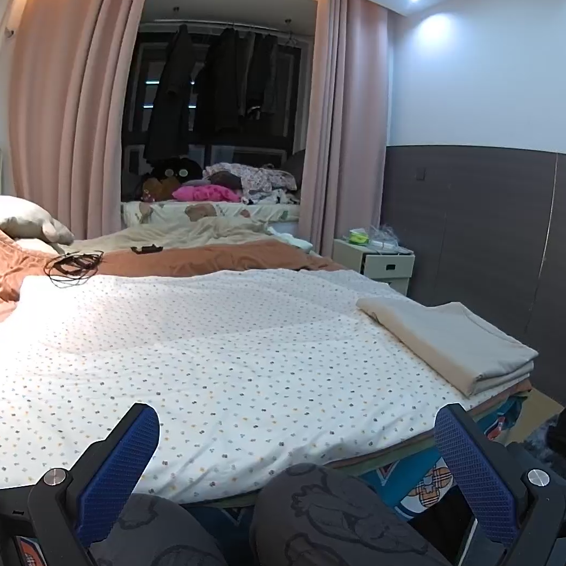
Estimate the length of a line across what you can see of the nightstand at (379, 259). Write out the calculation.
Actual span ≈ 56.5 cm
Edge pixels: (336, 238), (411, 274)
Span in the image = √((411 − 336)² + (274 − 238)²) = 83 px
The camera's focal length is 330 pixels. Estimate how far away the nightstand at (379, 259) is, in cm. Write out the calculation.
Depth = focal length × actual span ÷ span in the image = 330 × 56.5 ÷ 83 = 224.6 cm
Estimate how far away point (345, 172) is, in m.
2.14
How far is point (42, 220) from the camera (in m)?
1.13
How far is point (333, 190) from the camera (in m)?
2.14
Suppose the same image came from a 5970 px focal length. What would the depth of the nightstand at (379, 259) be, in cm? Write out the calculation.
Depth = focal length × actual span ÷ span in the image = 5970 × 56.5 ÷ 83 = 4063.9 cm
